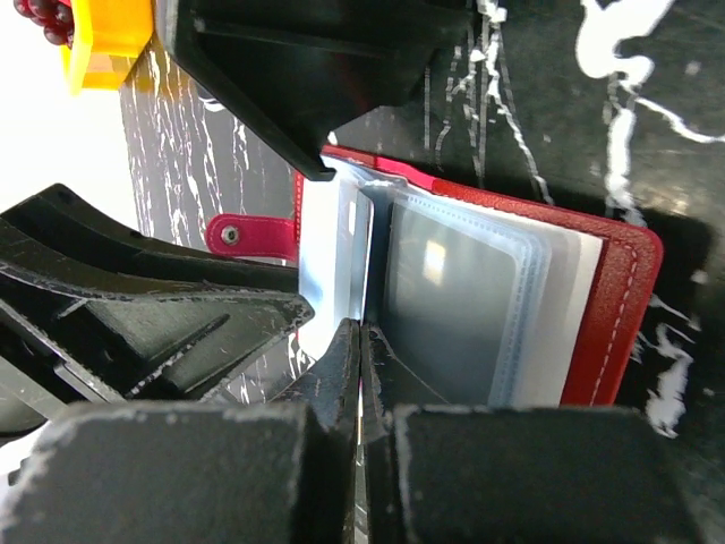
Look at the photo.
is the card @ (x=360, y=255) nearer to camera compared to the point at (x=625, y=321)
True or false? false
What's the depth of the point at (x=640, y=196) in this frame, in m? 0.09 m
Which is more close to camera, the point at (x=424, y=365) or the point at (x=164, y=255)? the point at (x=424, y=365)
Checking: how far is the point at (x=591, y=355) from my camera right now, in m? 0.09 m
